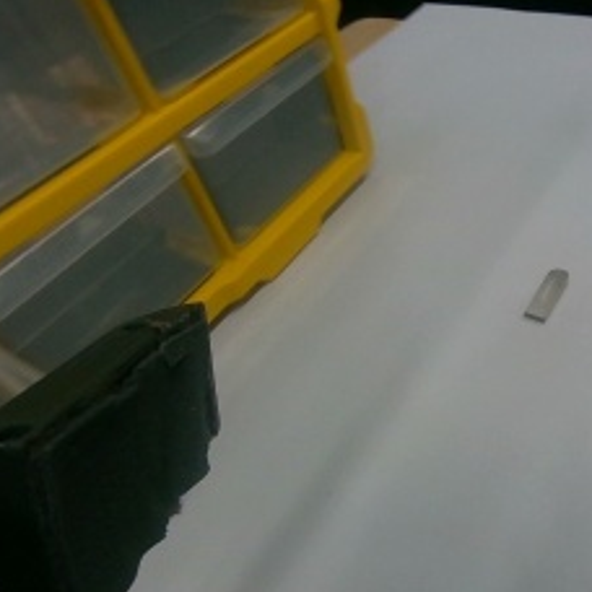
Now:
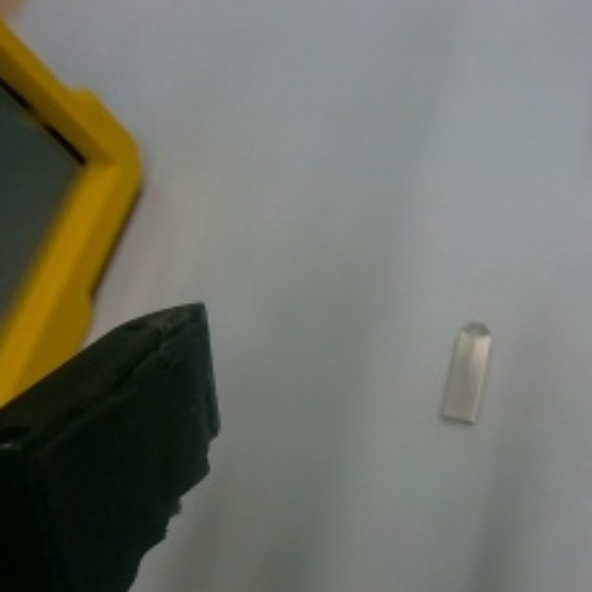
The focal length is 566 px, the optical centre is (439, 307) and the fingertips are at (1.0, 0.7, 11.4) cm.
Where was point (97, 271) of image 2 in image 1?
[328, 208]
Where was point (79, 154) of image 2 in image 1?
[343, 143]
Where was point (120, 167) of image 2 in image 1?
[362, 155]
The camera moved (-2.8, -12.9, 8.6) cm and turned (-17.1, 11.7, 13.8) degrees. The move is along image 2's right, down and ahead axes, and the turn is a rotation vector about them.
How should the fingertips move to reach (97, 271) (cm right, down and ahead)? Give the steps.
In image 1: (328, 208)
Lens distortion: small
Corrected for the turn = (328, 208) rotated by (17.1, -11.7, -13.8) degrees = (135, 57)
Shift in y = 57 - 271 = -214 px
Pixels from centre = 57 - 307 = -250 px
Depth = (focal length * move down - pixels from centre * move ahead) / shift = (566 * (-12.9) - (-250) * 8.6) / (-214) = (-7301.4 - (-2150)) / (-214) = -5151.4 / (-214) = 24.1 cm
Right of the camera = (x - centre x) * depth / focal length = (97 - 439) * 24.1 / 566 = -14.6 cm
Down from the camera = (y - centre y) * depth / focal length = (271 - 307) * 24.1 / 566 = -1.5 cm
From the fingertips = (right, down, depth) - fingertips = (-14.6, -1.5, 24.1) - (1.0, 0.7, 11.4) = (-15.6, -2.2, 12.7) cm
Between the fingers? no
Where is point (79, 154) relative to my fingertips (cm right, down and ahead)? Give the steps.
In image 1: (343, 143)
Lens distortion: small
Corrected for the turn = (343, 143) rotated by (17.1, -11.7, -13.8) degrees = (125, -32)
Shift in y = -32 - 154 = -186 px
Pixels from centre = -32 - 307 = -339 px
Depth = (focal length * move down - pixels from centre * move ahead) / shift = (566 * (-12.9) - (-339) * 8.6) / (-186) = (-7301.4 - (-2915.4)) / (-186) = -4386 / (-186) = 23.6 cm
Right of the camera: about -15.2 cm
Down from the camera: about -6.4 cm
From the fingertips = (right, down, depth) - fingertips = (-15.2, -6.4, 23.6) - (1.0, 0.7, 11.4) = (-16.2, -7.1, 12.2) cm
Between the fingers? no
